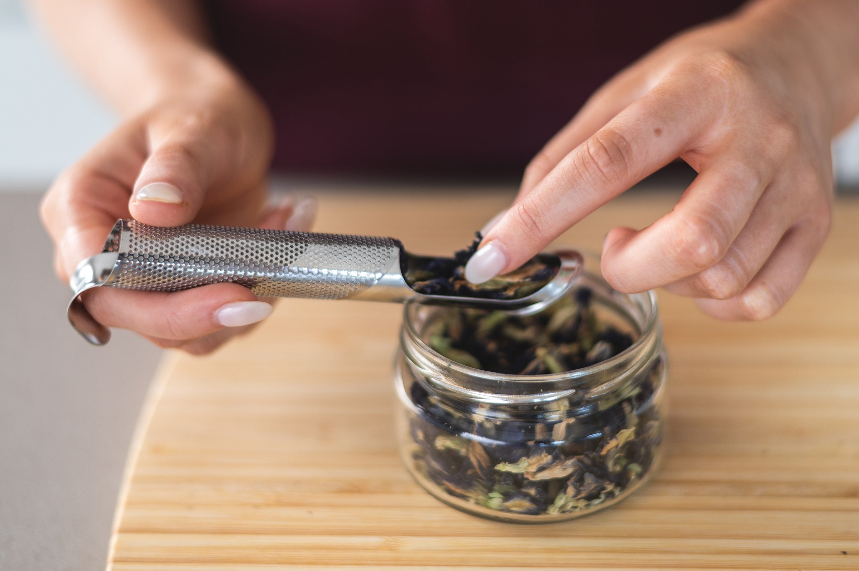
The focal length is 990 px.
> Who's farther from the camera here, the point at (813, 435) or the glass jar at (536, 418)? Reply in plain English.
Probably the point at (813, 435).
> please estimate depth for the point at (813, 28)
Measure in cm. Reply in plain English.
It's about 35 cm away.
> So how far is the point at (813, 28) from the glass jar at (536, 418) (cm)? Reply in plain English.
approx 18 cm
